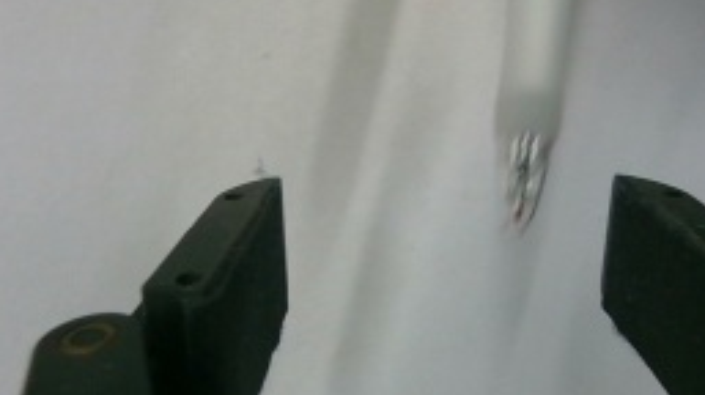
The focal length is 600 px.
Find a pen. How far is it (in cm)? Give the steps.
Pixel: (536, 56)
Edges: (505, 33), (568, 39)
Span in pixels = sqrt((568 - 505)^2 + (39 - 33)^2) = 63 px
True span: about 1.7 cm
Depth = focal length * true span / span in pixels = 600 * 1.7 / 63 = 16.2 cm
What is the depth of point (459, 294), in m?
0.17
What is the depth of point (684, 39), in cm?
16.4
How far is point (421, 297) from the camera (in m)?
0.17
